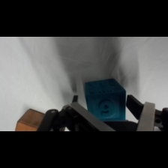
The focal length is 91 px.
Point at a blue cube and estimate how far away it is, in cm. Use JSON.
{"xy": [104, 100], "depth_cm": 13.2}
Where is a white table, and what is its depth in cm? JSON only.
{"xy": [34, 71], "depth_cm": 16.5}
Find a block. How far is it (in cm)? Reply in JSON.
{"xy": [27, 121], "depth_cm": 16.9}
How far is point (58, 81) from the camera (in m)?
0.171
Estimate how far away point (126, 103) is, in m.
0.141
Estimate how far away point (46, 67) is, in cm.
16.3
